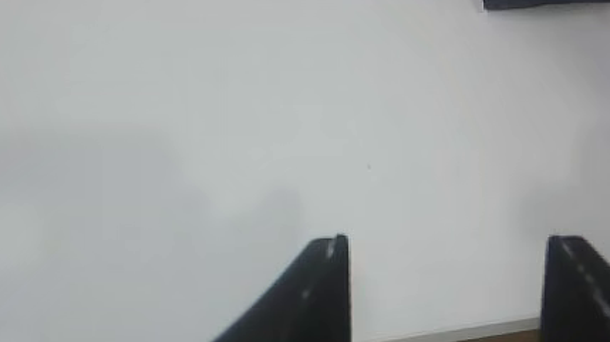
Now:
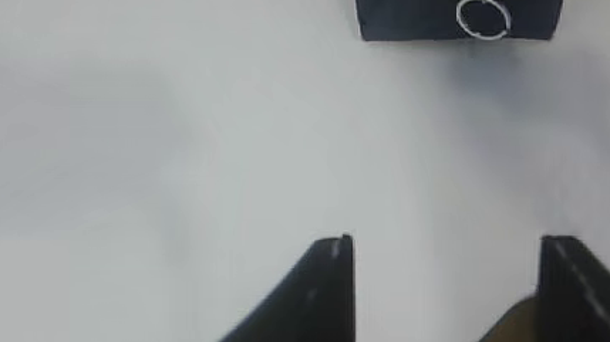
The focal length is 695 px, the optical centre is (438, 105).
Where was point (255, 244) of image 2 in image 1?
[385, 198]
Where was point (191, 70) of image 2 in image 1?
[326, 47]
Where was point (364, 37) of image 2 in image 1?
[487, 8]
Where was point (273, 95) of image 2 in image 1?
[401, 66]
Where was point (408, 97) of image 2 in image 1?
[534, 64]
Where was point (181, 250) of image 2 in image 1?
[314, 202]
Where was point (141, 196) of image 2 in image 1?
[279, 154]
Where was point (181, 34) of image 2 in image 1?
[317, 18]
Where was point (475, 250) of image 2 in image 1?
out of view
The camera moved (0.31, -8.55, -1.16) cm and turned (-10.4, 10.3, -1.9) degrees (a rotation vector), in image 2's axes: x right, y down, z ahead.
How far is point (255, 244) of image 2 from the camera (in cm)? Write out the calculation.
Match in image 1: (385, 198)
Lens distortion: small
With the camera's turn undone = (385, 198) rotated by (10.4, -10.3, 1.9) degrees = (256, 68)
Shift in y = 68 − 244 = -176 px
Pixels from centre = 68 − 105 = -37 px
Depth = (focal length × move down − pixels from centre × move ahead) / shift = (695 × (-8.55) − (-37) × (-1.16)) / (-176) = (-5942.25 − 42.92) / (-176) = -5985.17 / (-176) = 34.0 cm
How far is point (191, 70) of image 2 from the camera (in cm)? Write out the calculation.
Match in image 1: (326, 47)
Lens distortion: small
With the camera's turn undone = (326, 47) rotated by (10.4, -10.3, 1.9) degrees = (190, -96)
Shift in y = -96 − 70 = -166 px
Pixels from centre = -96 − 105 = -201 px
Depth = (focal length × move down − pixels from centre × move ahead) / shift = (695 × (-8.55) − (-201) × (-1.16)) / (-166) = (-5942.25 − 233.16) / (-166) = -6175.41 / (-166) = 37.2 cm
